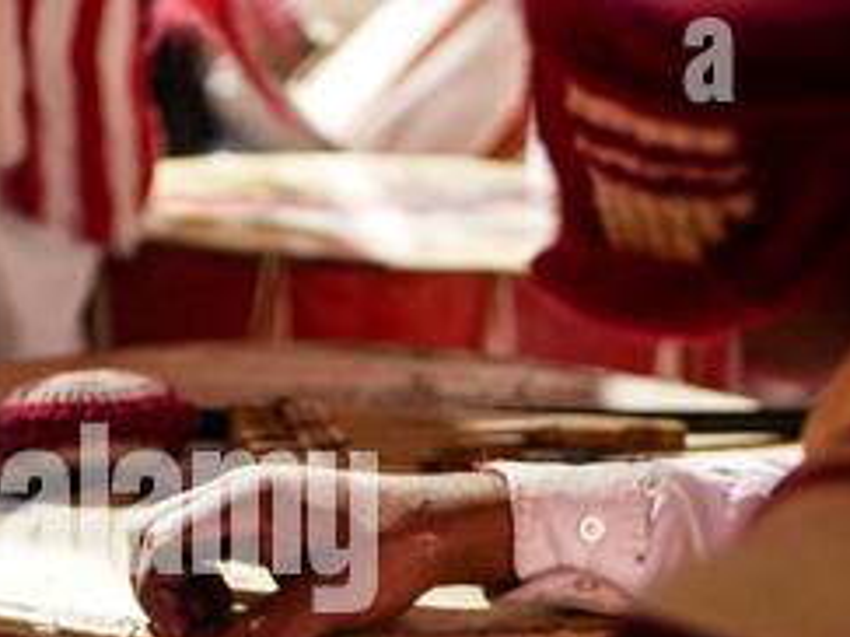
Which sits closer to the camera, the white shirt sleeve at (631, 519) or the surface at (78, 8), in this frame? the white shirt sleeve at (631, 519)
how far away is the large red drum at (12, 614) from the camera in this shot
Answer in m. 1.69 metres
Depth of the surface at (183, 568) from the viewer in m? 1.62 metres
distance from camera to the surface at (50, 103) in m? 2.40 metres
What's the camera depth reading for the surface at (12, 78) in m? 2.33 metres
